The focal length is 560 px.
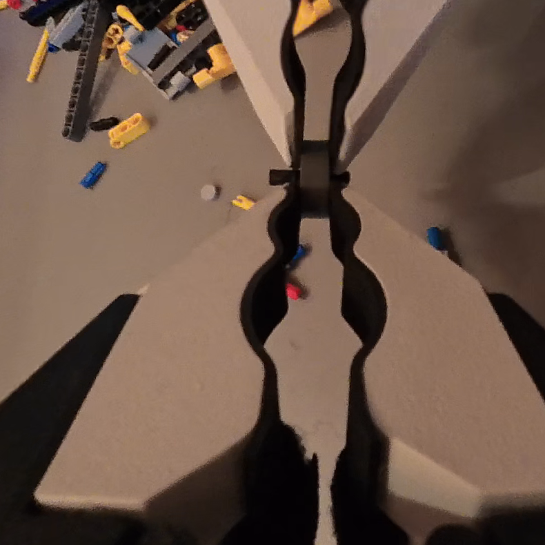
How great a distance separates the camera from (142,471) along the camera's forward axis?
0.230 feet

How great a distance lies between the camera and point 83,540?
0.064 meters

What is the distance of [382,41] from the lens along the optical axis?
12.4cm

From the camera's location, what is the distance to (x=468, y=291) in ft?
0.309

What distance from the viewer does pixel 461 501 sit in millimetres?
65
